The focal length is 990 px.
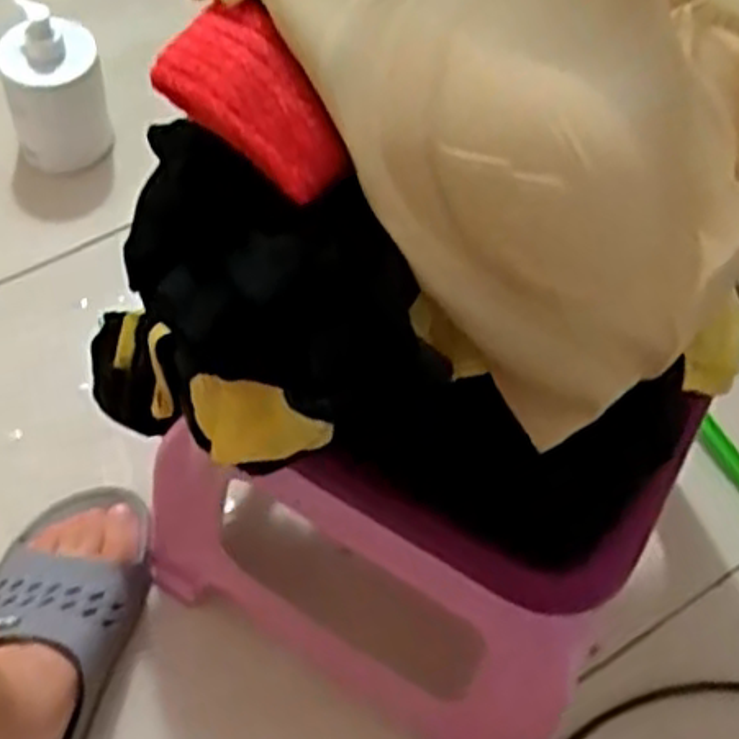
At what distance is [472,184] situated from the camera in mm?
327

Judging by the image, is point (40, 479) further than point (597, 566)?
Yes

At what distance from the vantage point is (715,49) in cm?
40.2

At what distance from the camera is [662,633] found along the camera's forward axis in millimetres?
736

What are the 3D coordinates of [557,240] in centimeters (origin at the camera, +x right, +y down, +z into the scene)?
(6.5, -4.5, 34.7)

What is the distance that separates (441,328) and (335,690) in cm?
37.9

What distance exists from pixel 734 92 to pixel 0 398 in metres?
0.63

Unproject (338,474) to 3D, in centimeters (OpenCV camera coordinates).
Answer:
(-1.4, 4.5, 43.4)

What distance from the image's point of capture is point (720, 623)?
2.432ft

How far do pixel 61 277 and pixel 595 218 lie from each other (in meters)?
0.59

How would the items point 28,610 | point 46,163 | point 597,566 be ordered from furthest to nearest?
point 46,163 → point 28,610 → point 597,566

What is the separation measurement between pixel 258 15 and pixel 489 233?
0.11m

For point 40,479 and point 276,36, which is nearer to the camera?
point 276,36

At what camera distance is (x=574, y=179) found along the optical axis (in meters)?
0.33

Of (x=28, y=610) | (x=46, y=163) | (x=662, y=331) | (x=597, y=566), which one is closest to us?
(x=662, y=331)

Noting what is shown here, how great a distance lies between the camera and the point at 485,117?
325 millimetres

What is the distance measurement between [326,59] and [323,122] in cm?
2.1

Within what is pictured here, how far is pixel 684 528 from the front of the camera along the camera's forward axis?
801mm

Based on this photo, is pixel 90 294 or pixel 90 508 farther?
pixel 90 294

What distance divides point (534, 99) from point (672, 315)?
10.9 centimetres

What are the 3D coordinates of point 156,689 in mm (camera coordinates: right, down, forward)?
(-145, 216, 683)

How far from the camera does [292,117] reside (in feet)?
1.08

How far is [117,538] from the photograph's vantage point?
696 mm
